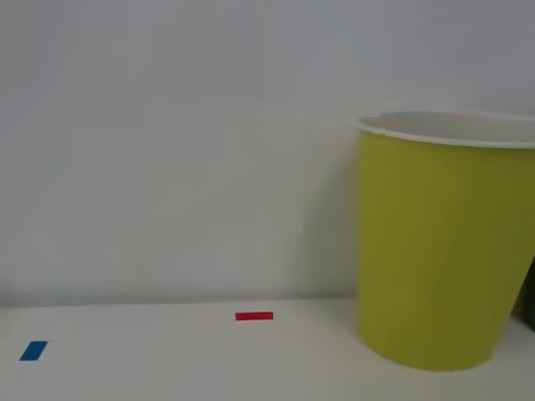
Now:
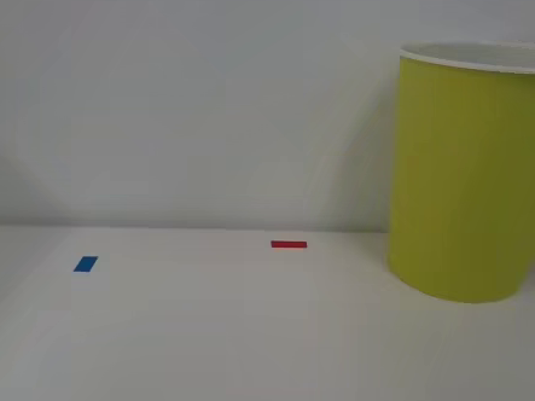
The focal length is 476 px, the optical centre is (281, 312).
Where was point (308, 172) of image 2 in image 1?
[270, 240]
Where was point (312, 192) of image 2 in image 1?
[275, 260]
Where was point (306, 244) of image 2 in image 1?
[272, 315]
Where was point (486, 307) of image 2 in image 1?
[463, 374]
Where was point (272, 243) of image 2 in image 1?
[236, 315]
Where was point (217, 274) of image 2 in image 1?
[180, 354]
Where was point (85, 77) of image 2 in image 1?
[30, 154]
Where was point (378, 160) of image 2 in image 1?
[341, 225]
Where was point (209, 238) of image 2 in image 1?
[169, 313]
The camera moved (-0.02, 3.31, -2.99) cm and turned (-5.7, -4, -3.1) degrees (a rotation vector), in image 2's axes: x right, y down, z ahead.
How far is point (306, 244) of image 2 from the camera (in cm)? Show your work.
Match in image 1: (272, 315)
Lens distortion: small
Without the rotation = (272, 315) rotated by (5.7, 4, 3.1) degrees = (306, 268)
Shift in y = 268 - 244 = 24 px
Pixels from centre = 268 - 312 = -44 px
Depth = (focal length * move down - pixels from centre * move ahead) / shift = (476 * 3.31 - (-44) * (-2.99)) / 24 = (1575.56 - 131.56) / 24 = 1444 / 24 = 60.2 cm
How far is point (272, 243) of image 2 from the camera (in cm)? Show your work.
Match in image 1: (236, 315)
Lens distortion: small
Without the rotation = (236, 315) rotated by (5.7, 4, 3.1) degrees = (270, 266)
Shift in y = 266 - 243 = 23 px
Pixels from centre = 266 - 312 = -46 px
Depth = (focal length * move down - pixels from centre * move ahead) / shift = (476 * 3.31 - (-46) * (-2.99)) / 23 = (1575.56 - 137.54) / 23 = 1438.02 / 23 = 62.5 cm
